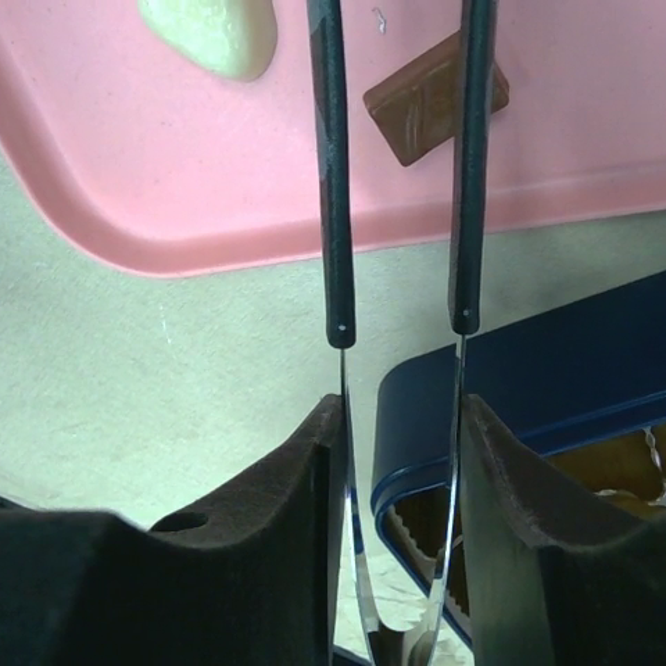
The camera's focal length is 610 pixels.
Prompt: Which sideways direction should the gripper take to stay clear of the pink tray at (158, 153)?
Response: right

Prompt: Going by the photo, to move the pink tray at (158, 153) to where the brown bar at (412, 103) is, would you go right or left?
Response: right

